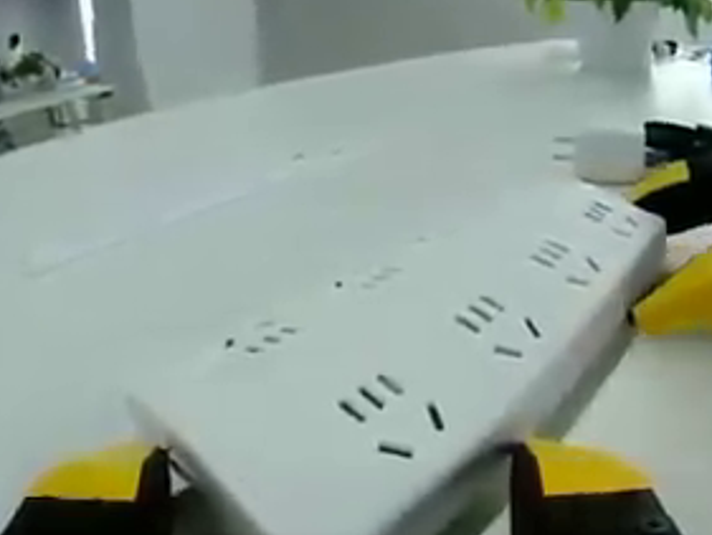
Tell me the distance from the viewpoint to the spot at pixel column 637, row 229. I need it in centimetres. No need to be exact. 19 cm
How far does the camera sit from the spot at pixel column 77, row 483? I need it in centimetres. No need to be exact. 9 cm
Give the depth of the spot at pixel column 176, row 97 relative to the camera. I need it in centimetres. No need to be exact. 249 cm
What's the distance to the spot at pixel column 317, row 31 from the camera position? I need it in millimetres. 3162 mm
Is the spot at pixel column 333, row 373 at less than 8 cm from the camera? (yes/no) no
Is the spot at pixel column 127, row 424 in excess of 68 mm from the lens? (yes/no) yes
